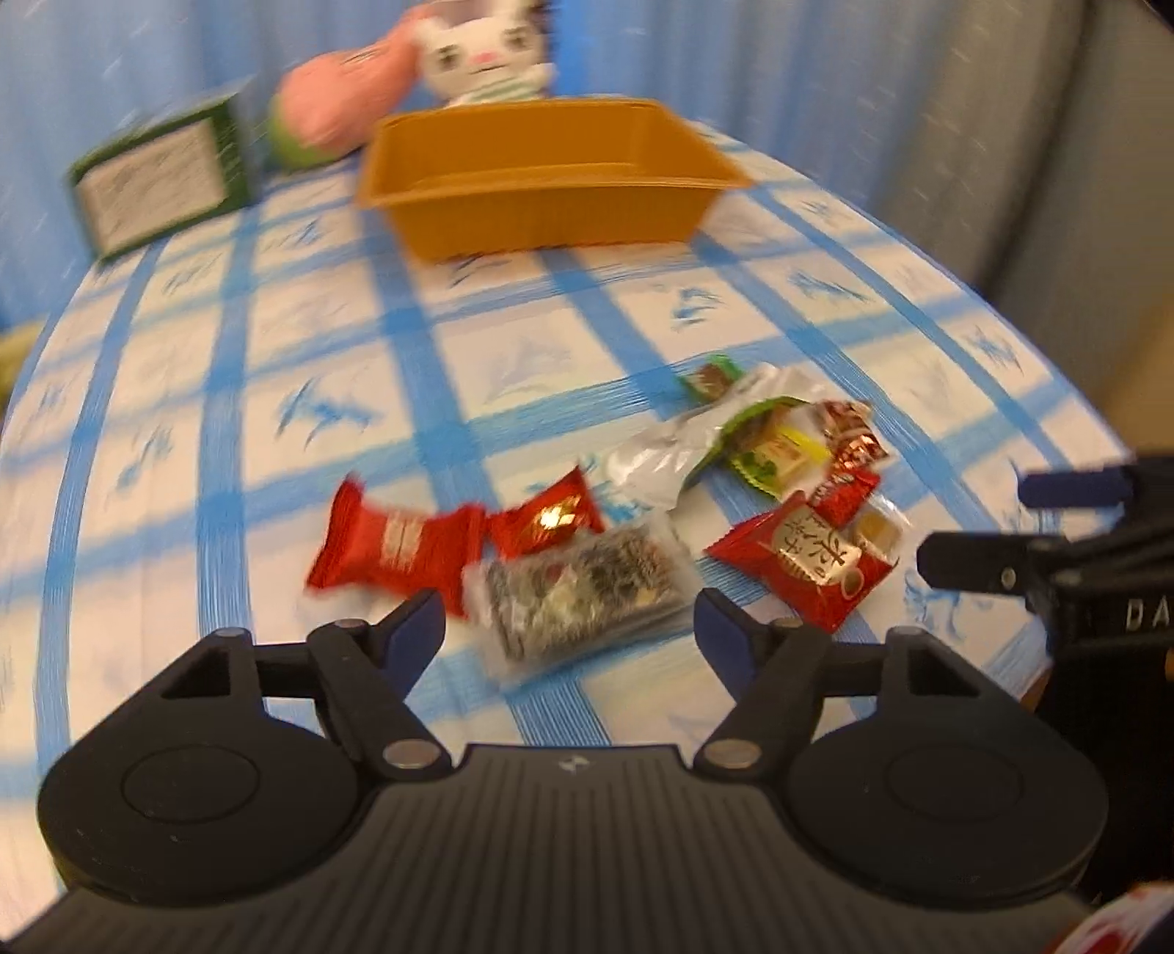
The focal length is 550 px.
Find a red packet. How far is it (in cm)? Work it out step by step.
Position in the image: (548, 518)
Endpoints: (491, 539), (591, 498)
Span in pixels = sqrt((591 - 491)^2 + (539 - 498)^2) = 108 px
Physical span ≈ 4.3 cm
Distance from the camera = focal length * physical span / span in pixels = 550 * 4.3 / 108 = 21.9 cm
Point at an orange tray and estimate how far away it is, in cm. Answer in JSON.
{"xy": [601, 187], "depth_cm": 31.9}
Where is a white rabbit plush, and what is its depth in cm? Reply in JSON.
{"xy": [491, 57], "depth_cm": 43.2}
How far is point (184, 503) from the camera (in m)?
0.228
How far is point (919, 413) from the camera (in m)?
0.281
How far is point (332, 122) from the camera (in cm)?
44.4
